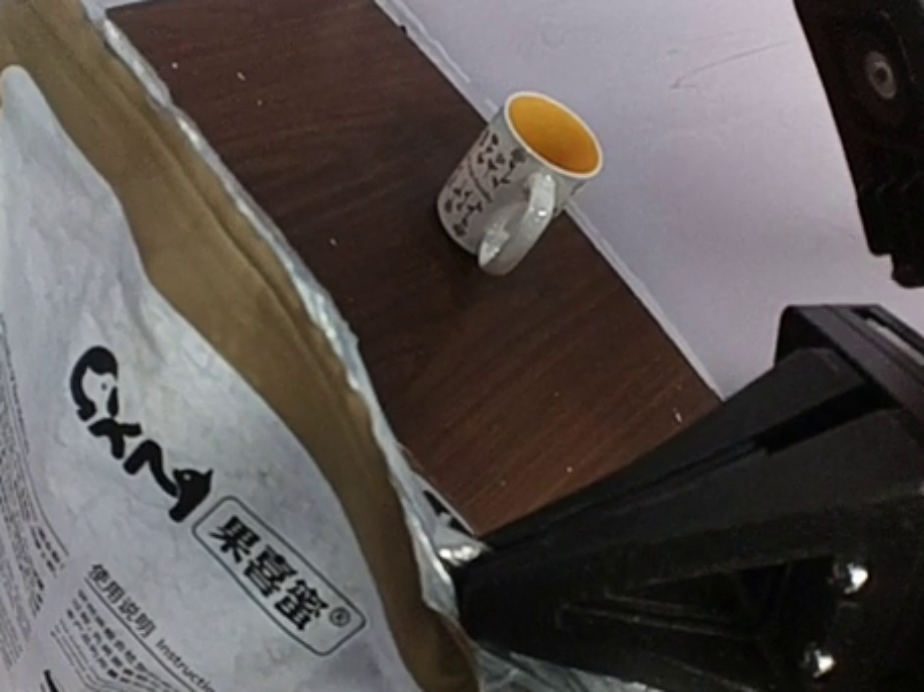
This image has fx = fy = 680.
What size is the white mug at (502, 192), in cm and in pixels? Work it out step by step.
True size ≈ 13.9 cm
Edge pixels: (459, 242), (572, 113)
Size in pixels = √((572 − 459)² + (242 − 113)²) = 171 px
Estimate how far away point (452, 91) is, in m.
0.647
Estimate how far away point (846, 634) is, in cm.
9.9
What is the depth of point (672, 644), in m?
0.115
